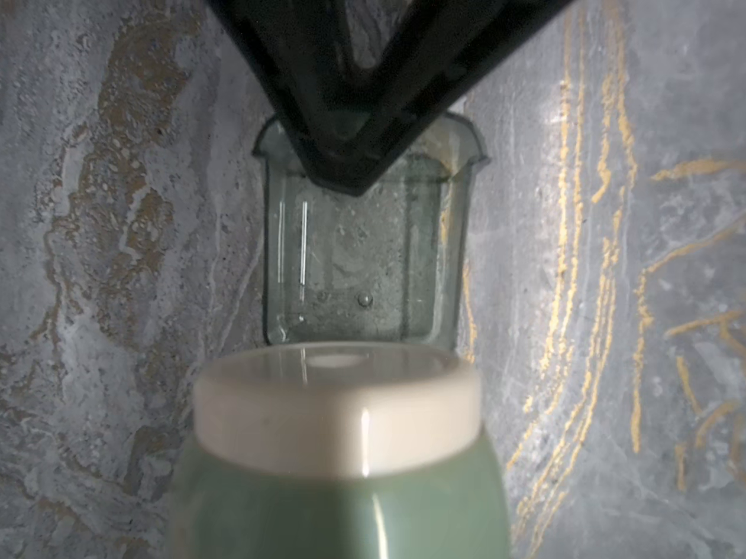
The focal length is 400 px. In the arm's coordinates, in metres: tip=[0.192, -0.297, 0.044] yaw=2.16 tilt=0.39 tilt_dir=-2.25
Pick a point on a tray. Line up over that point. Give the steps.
Tray: pixel (358, 257)
Where the gripper would land: (360, 485)
Error right in the image ≈ 0.000 m
Error up in the image ≈ 0.070 m
Image right, in the arm's axes = (cos(yaw), sin(yaw)) = (cos(2.16), sin(2.16)) = (-0.556, 0.831)
Image up, in the arm's axes = (-sin(yaw), cos(yaw)) = (-0.831, -0.556)
Move = error right · image right + error up · image up = 0.000 · (-0.556, 0.831) + 0.070 · (-0.831, -0.556) = (-0.058, -0.039) m
New position = tip + move = (0.192, -0.297) + (-0.058, -0.039) = (0.134, -0.336) m
Distance to move = √((-0.058)² + (-0.039)²) = 0.070 m
Lined up to begin with (within 0.02 m)? 0.070 ≥ 0.02, so no
